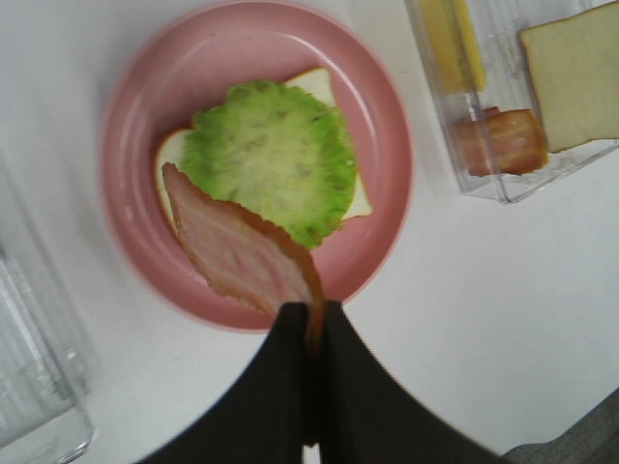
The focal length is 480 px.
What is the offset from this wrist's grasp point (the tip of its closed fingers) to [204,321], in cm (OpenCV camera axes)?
(-6.3, 3.6, 17.0)

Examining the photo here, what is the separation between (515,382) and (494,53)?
28.7 cm

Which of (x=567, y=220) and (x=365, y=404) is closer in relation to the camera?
(x=365, y=404)

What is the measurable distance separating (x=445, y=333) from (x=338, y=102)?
0.688 feet

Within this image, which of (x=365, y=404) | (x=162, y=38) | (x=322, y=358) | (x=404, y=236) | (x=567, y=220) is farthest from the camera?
(x=567, y=220)

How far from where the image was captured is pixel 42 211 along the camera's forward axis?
28.1cm

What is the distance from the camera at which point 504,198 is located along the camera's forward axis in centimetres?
35.1

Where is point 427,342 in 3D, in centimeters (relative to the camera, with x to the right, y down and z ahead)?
(9.8, 10.8, 39.1)

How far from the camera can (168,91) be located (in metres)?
0.30

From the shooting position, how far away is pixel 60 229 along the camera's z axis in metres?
0.28

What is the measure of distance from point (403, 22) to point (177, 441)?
36.3 cm

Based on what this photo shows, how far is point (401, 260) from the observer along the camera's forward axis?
0.38 m

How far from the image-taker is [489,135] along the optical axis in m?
0.34

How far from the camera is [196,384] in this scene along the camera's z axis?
12.51 inches

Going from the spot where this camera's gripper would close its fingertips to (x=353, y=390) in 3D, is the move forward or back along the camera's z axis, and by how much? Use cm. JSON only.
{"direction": "back", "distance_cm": 4.2}

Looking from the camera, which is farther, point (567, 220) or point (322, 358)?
point (567, 220)

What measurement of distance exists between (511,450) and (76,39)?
473 mm

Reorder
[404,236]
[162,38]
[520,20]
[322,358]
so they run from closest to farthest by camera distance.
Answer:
[322,358]
[162,38]
[404,236]
[520,20]

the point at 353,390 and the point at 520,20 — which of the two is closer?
the point at 353,390

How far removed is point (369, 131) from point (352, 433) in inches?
11.80

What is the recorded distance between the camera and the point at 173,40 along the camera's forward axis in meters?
0.28

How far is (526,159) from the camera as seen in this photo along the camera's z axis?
1.075 feet

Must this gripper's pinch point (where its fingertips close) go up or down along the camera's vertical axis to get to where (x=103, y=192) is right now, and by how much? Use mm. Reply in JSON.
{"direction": "up", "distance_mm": 42}

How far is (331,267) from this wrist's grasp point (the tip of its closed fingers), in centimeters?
22.3

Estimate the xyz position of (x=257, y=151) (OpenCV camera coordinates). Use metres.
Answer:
(-0.032, -0.038, 0.301)

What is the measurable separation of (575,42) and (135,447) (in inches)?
16.84

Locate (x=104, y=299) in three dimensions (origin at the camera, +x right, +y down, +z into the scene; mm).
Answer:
(-125, 54, 295)
